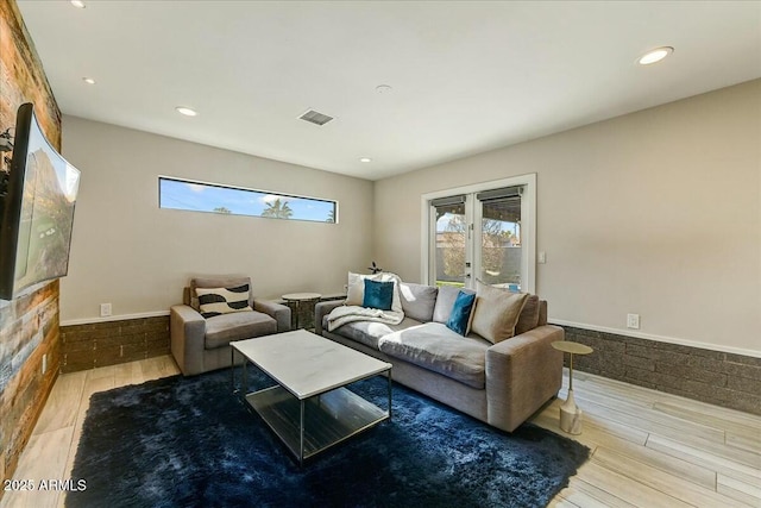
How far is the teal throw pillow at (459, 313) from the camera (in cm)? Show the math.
Endpoints: (468, 290), (457, 333)
True size ≈ 39.6 cm
Size in the image = √((468 − 457)² + (333 − 290)²) = 44 px
Focal length ≈ 310 px
Distance = focal length × true size / size in the image = 310 × 39.6 / 44 = 279.0 cm
